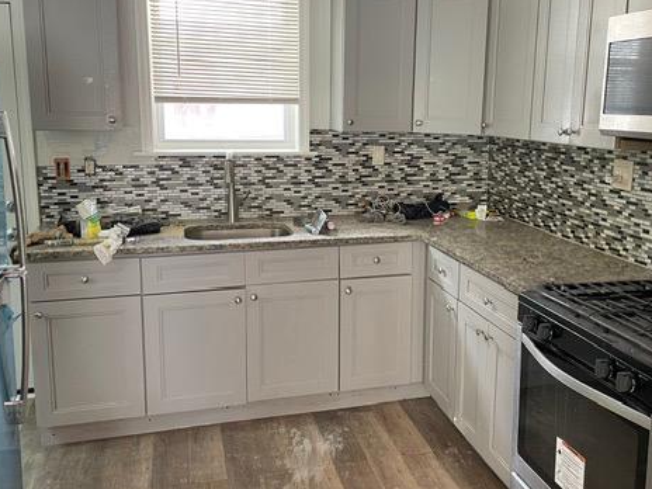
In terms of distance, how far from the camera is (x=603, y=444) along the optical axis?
1863mm

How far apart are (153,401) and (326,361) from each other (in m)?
0.82

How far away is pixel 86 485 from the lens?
2840 mm

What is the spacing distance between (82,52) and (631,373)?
263 centimetres

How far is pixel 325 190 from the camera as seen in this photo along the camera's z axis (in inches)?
149

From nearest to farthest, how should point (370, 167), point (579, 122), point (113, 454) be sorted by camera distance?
point (579, 122)
point (113, 454)
point (370, 167)

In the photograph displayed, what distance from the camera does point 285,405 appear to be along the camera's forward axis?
134 inches

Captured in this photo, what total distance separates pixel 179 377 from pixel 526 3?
90.7 inches

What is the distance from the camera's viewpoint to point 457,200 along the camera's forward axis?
395 centimetres

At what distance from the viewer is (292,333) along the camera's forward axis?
129 inches

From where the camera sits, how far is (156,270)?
10.1 ft

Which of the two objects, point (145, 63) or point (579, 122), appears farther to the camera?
point (145, 63)

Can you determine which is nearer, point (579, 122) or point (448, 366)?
point (579, 122)

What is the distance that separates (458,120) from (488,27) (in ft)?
1.54

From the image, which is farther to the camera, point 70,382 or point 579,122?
point 70,382

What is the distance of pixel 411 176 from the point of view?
3.88m

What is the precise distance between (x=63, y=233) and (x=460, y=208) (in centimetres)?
211

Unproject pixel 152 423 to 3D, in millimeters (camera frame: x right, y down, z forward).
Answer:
(-809, 837, 3264)

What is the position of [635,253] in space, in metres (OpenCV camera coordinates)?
(1.25, 0.04, 2.70)

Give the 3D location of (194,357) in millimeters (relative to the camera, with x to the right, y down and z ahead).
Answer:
(-601, 519, 3188)

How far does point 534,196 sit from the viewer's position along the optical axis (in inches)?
136

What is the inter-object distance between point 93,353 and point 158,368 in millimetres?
287

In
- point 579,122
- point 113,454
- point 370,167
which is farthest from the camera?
point 370,167
